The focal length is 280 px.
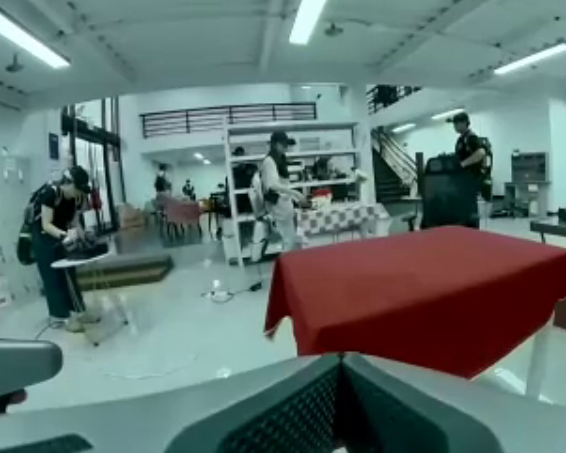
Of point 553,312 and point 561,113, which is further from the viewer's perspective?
point 561,113

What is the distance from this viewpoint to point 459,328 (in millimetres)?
523

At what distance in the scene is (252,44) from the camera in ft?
10.79

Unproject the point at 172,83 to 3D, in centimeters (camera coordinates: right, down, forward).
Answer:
(-165.7, -201.2, 384.3)

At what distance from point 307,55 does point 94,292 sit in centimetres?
414.0

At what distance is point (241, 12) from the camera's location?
8.303ft

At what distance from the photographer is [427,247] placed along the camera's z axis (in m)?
0.85

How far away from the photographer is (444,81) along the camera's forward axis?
4082 millimetres

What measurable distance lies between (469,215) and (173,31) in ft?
11.86

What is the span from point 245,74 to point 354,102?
67.25 inches

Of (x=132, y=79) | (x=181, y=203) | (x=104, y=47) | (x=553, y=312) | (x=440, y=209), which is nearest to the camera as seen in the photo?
(x=553, y=312)

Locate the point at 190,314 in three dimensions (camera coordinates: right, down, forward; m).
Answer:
(-0.825, 0.770, 2.484)

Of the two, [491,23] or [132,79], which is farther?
[132,79]

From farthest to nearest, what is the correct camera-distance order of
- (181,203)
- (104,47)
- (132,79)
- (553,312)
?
(181,203) > (132,79) > (104,47) > (553,312)

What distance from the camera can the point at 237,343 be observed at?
1.95 meters

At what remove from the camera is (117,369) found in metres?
1.73

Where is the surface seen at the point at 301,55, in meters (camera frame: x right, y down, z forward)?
(0.188, -2.458, 3.728)

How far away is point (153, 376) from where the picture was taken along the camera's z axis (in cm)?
163.7

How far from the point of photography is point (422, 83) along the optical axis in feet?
13.45

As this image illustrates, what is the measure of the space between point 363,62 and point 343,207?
9.665 feet

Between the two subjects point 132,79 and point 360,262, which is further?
point 132,79

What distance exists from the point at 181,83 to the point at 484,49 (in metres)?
4.43

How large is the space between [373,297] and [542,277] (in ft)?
1.59
